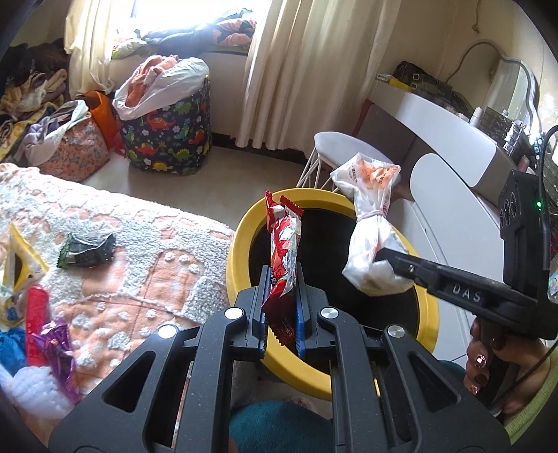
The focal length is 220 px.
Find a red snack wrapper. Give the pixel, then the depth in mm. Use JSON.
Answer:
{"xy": [283, 254], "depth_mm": 100}

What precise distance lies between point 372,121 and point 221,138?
946 millimetres

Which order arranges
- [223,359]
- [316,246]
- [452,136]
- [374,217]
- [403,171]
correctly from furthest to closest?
[403,171] > [452,136] > [316,246] > [374,217] > [223,359]

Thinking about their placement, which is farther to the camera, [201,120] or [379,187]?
[201,120]

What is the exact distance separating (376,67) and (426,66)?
0.41m

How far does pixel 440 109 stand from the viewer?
46.7 centimetres

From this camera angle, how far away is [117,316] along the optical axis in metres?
0.14

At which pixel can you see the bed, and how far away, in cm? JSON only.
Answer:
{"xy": [140, 244], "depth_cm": 20.3}

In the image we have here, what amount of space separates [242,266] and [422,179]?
64.8 cm

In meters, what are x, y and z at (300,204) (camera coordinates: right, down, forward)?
(0.029, -0.024, 0.283)

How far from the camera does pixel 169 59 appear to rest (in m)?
0.71

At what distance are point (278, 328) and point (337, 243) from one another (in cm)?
25.2

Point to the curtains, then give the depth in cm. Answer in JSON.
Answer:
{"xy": [314, 70], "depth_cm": 92.1}

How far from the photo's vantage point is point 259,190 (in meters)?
1.14

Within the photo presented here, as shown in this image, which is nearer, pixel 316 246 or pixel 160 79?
pixel 316 246

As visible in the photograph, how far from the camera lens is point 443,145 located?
0.47 metres

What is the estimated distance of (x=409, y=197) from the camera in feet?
2.20

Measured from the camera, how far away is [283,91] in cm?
96.8

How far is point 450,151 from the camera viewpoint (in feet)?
1.44

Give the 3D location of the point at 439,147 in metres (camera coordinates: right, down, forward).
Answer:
(0.489, -0.227, 0.489)
